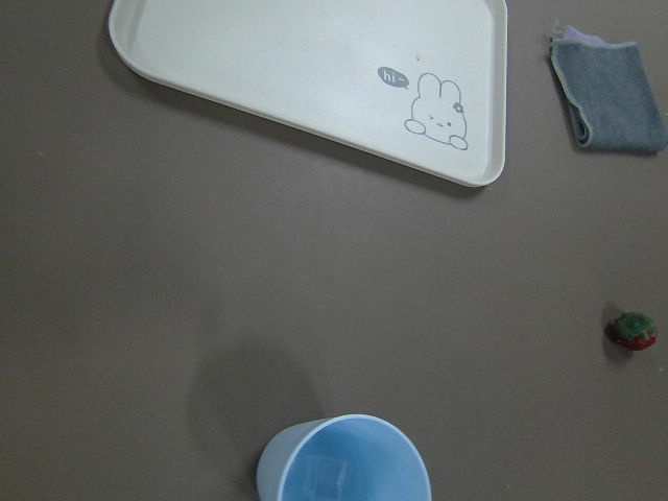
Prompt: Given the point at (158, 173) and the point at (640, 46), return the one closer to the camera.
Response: point at (158, 173)

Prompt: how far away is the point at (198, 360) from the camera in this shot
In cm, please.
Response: 29

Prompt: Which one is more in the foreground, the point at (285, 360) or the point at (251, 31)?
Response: point at (285, 360)

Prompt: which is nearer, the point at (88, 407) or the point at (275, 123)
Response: point at (88, 407)

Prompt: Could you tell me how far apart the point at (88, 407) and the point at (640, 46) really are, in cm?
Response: 64

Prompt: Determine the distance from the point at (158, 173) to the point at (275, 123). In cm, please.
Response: 9

